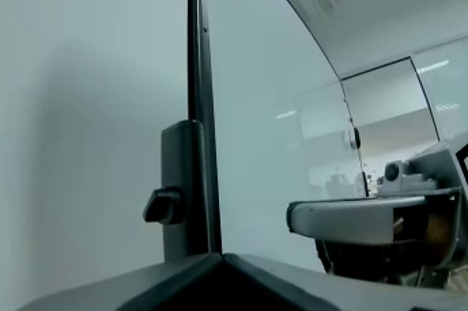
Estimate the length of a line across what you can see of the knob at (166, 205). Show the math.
True span ~ 2.2 cm
Endpoints: (146, 205), (184, 205)
Apparent span = 184 - 146 = 38 px
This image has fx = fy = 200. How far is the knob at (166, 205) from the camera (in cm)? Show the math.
Depth = focal length * true span / apparent span = 200 * 2.2 / 38 = 11.6 cm
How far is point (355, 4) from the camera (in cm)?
180.6
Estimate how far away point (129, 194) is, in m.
0.418
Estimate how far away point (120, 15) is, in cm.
48.0
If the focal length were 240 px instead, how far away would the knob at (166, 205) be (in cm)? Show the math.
Depth = focal length * true span / apparent span = 240 * 2.2 / 38 = 13.9 cm
